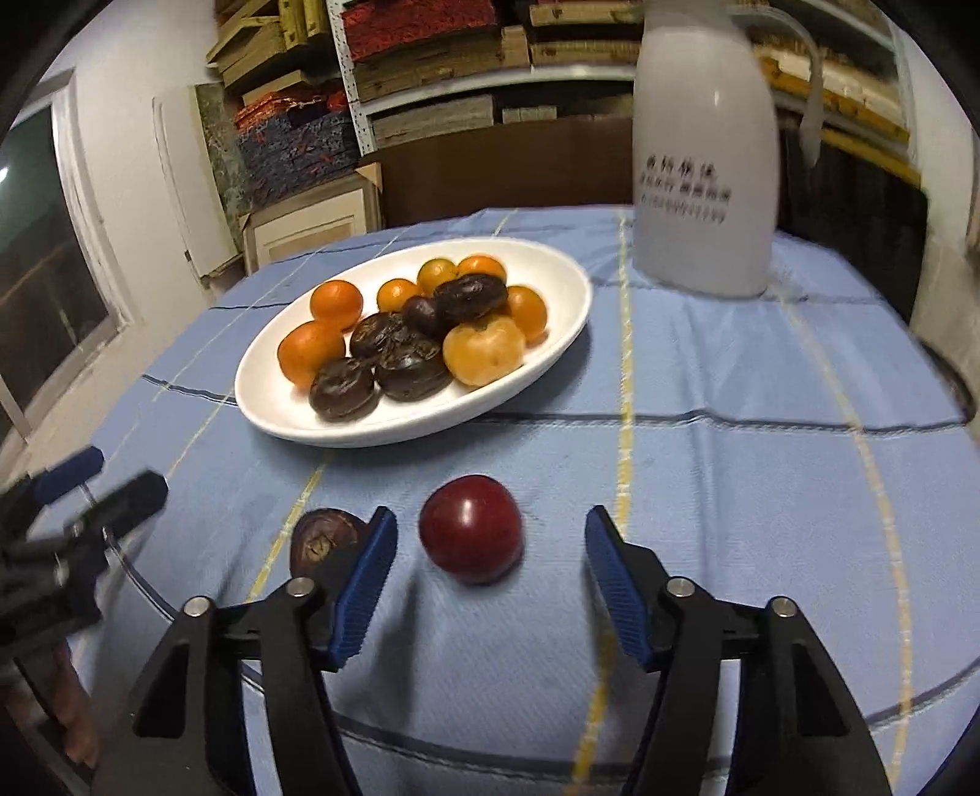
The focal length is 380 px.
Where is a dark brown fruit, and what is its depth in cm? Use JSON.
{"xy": [320, 540], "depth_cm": 13.9}
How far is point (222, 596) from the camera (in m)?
0.140
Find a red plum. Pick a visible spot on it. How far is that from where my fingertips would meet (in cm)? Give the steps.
Where the fingertips would meet: at (495, 520), depth ≈ 12.9 cm
Red plum: at (470, 528), depth ≈ 12.7 cm
Forward = object depth − fingertip depth = 12.7 − 12.9 = -0.2 cm
Right of the fingertips ≈ -0.9 cm
Down from the fingertips ≈ 0.2 cm
Total distance = √(forward² + right² + down²) = √((-0.2)² + (-0.9)² + 0.2²) = 0.9 cm
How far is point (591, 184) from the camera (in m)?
0.884
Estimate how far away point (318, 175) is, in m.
1.066
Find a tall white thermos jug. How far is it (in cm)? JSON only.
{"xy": [705, 153], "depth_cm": 19.5}
